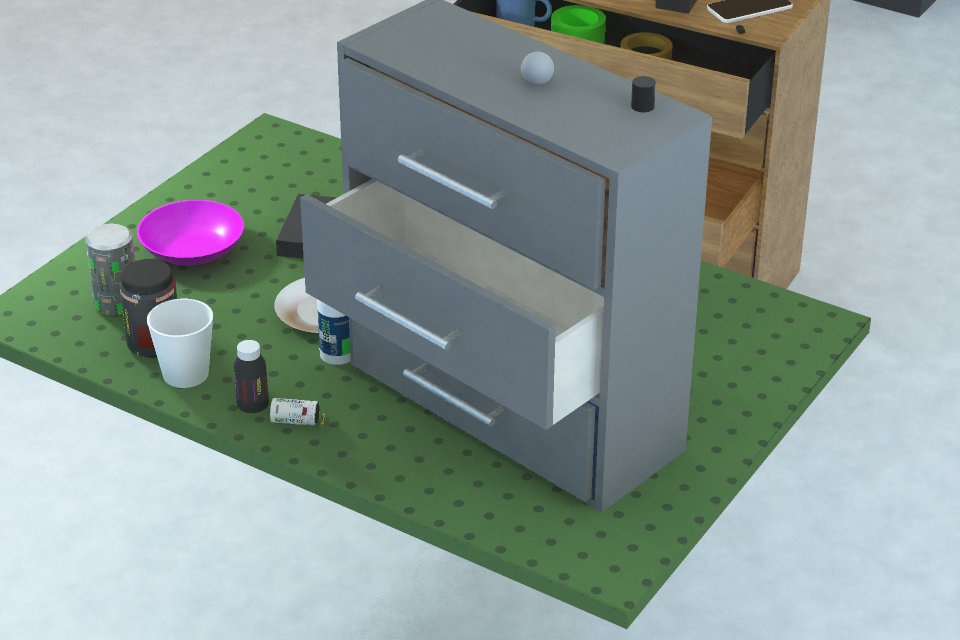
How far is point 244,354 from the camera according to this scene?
2.697 metres

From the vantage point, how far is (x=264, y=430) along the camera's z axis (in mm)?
2716

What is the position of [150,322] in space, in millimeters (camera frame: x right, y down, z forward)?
(-449, 3, 2763)

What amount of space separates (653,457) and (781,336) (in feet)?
1.216

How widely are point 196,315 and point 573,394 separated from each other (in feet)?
2.040

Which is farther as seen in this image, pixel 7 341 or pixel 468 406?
pixel 7 341

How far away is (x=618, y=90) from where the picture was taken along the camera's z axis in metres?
2.442

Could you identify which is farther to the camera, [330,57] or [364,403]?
[330,57]

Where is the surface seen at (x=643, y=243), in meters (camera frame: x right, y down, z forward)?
(0.193, -0.090, 2.390)

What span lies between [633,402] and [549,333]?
0.226 m

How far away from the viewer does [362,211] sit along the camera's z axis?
2.670 m

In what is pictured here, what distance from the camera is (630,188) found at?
231.9 centimetres

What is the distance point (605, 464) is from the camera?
2538mm

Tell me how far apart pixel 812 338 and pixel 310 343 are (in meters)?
0.714

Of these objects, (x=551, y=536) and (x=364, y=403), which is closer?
(x=551, y=536)

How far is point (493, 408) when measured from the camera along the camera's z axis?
2626 millimetres

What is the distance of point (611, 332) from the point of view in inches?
95.19

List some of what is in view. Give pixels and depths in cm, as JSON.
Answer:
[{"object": "ball", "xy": [537, 68], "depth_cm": 242.6}, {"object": "cup", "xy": [182, 340], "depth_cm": 272.9}]
